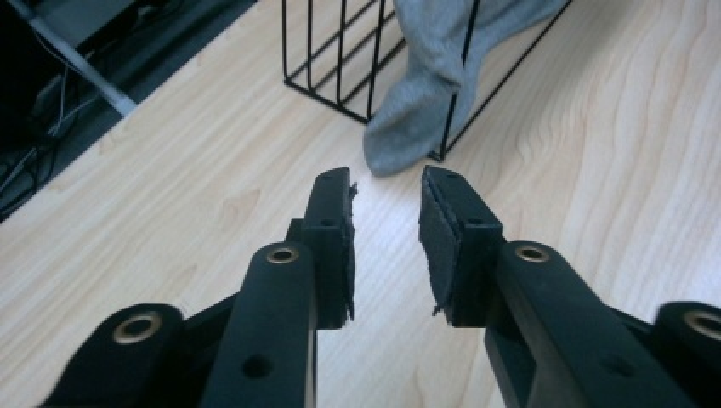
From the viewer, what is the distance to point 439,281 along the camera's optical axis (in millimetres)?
92

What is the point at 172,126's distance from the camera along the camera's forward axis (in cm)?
32.5

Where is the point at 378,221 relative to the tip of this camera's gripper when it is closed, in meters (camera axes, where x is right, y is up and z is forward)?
(0.001, -0.009, 0.123)

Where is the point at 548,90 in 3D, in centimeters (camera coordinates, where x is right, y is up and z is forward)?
(13.1, 7.9, 25.6)

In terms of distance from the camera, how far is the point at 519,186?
22.5 cm

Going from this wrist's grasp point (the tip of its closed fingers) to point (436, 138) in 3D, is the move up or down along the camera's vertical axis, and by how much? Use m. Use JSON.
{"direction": "up", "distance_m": 0.046}

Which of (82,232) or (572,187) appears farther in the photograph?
(82,232)

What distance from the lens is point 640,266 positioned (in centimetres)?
18.8

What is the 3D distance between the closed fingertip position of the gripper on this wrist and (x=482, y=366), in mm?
117

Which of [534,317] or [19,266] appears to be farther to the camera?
[19,266]

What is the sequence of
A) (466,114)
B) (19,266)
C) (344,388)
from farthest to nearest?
(19,266) > (466,114) > (344,388)

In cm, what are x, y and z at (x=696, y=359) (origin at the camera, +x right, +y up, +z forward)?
(4.8, -2.2, 5.3)

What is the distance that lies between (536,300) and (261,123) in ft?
0.91

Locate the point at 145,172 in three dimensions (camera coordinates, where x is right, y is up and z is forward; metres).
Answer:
(-0.178, 0.026, 0.303)

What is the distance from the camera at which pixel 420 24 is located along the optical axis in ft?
0.58

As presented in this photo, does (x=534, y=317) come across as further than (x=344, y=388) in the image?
No

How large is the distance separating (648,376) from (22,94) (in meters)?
2.13

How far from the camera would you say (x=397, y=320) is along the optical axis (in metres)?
0.20

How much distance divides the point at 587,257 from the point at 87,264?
0.33 meters

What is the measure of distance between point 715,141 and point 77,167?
0.47 m

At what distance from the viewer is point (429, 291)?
0.20 meters

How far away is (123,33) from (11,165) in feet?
2.51

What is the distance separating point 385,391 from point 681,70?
0.900ft

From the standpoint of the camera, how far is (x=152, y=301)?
24.1cm

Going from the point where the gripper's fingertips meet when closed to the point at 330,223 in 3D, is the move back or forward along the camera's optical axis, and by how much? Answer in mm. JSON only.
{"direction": "back", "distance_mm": 28}

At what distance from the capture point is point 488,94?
265mm

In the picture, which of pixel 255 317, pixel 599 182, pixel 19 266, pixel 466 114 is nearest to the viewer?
pixel 255 317
